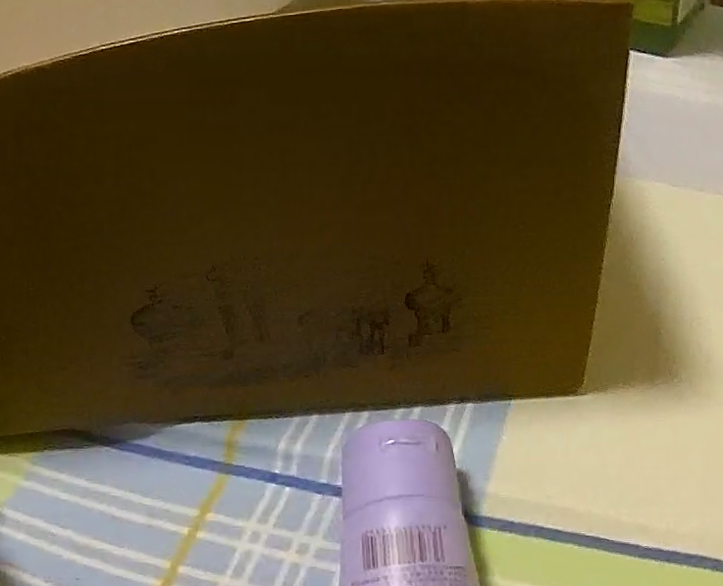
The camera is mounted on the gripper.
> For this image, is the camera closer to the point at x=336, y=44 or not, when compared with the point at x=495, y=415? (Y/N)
Y.
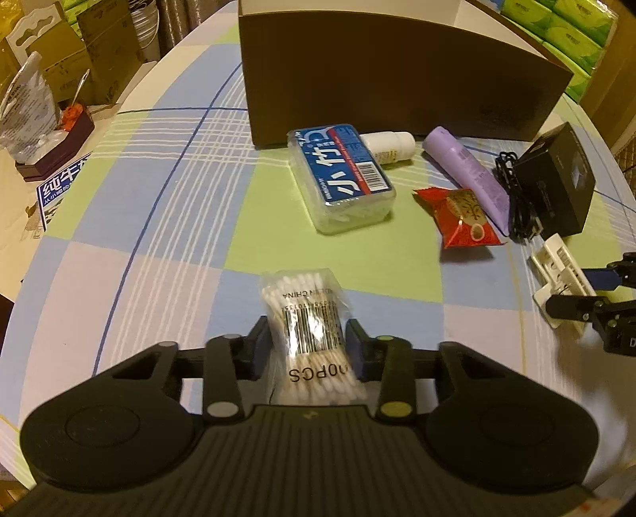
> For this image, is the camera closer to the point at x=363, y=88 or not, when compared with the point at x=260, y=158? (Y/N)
Y.
